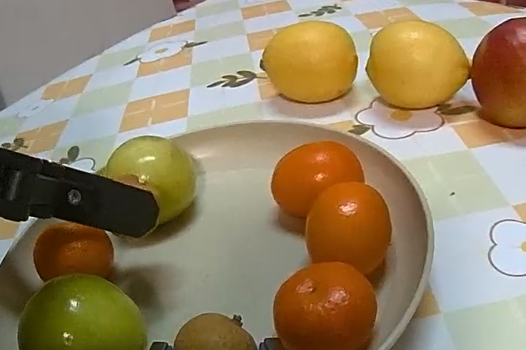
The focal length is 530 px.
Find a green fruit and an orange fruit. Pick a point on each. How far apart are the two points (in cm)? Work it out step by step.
Green fruit: at (81, 327), depth ~ 17.4 cm
Orange fruit: at (323, 311), depth ~ 16.6 cm
Gap in the image plane ~ 8.1 cm
Depth gap = 17.4 - 16.6 = 0.8 cm
Total distance = sqrt(gap in the image plane**2 + depth gap**2) = sqrt(8.1**2 + 0.8**2) = 8.1 cm
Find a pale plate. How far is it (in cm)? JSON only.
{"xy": [225, 258], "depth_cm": 24.1}
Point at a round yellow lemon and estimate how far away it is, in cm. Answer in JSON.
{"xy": [417, 67], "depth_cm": 28.0}
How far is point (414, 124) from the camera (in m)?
0.30
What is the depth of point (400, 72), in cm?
28.6
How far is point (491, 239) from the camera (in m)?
0.21
